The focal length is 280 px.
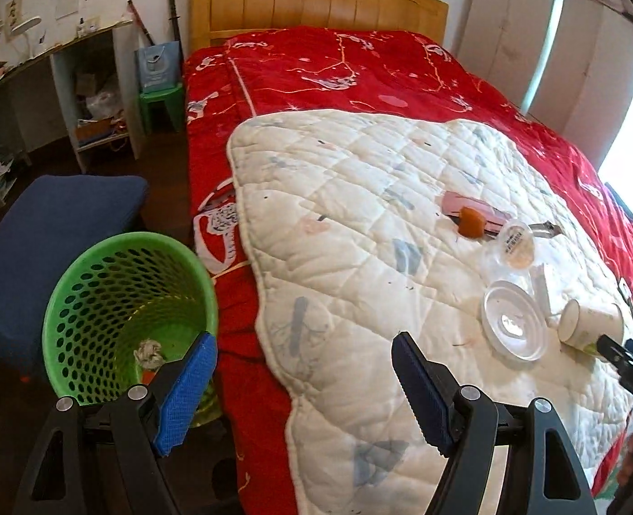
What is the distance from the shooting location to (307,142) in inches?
15.71

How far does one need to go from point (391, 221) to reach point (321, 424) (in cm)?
21.9

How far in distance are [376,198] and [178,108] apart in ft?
4.995

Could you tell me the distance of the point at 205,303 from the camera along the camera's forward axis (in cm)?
29.9

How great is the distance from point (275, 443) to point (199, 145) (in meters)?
0.566

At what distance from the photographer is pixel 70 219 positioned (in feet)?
1.197

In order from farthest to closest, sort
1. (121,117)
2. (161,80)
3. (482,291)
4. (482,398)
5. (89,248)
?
(161,80), (121,117), (89,248), (482,291), (482,398)

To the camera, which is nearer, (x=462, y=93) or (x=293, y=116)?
(x=293, y=116)

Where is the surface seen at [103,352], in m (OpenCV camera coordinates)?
(-0.368, 0.164, 0.359)

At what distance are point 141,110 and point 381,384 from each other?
5.663 feet

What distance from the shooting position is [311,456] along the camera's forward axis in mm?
171

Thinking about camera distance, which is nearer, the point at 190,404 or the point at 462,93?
the point at 190,404

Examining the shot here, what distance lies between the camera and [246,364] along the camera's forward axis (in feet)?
0.839

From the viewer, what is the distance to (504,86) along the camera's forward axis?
1461 millimetres

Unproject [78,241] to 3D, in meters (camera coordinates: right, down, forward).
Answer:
(-0.397, -0.029, 0.342)

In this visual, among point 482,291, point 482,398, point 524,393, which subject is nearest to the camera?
point 482,398

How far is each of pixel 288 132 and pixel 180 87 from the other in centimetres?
131.8

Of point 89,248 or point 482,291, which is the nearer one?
point 482,291

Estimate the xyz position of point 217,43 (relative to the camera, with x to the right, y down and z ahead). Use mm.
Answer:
(-539, -1212, 1161)

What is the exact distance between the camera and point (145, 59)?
1.032 m

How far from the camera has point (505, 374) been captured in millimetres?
196

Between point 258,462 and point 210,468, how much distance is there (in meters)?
0.480

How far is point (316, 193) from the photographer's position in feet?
1.017
